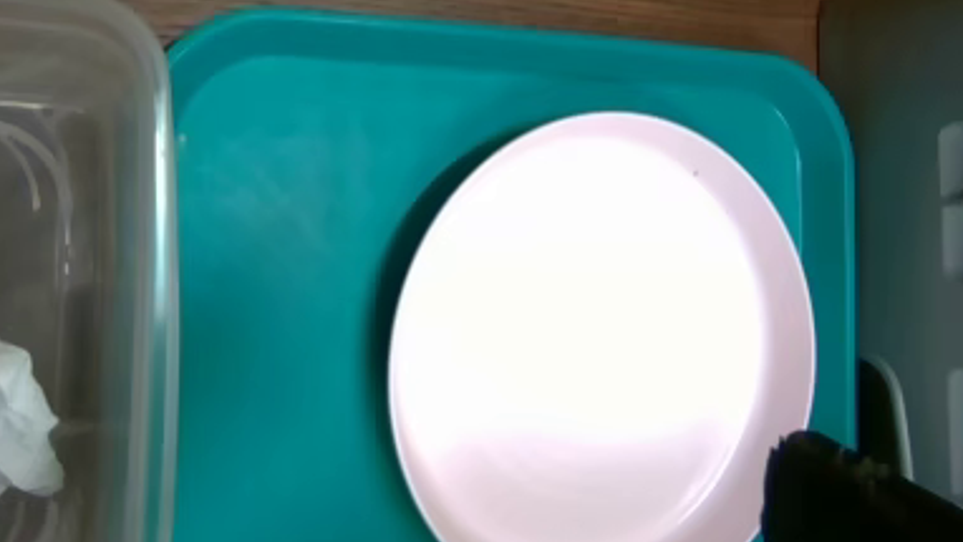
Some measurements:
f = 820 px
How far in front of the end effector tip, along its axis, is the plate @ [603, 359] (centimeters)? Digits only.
19

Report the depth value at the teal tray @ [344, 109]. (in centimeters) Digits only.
30

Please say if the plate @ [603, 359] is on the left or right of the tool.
right

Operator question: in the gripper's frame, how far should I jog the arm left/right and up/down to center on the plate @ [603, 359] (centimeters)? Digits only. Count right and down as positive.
(9, 14)

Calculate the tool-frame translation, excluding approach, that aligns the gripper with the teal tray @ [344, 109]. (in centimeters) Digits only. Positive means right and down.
(-1, 4)

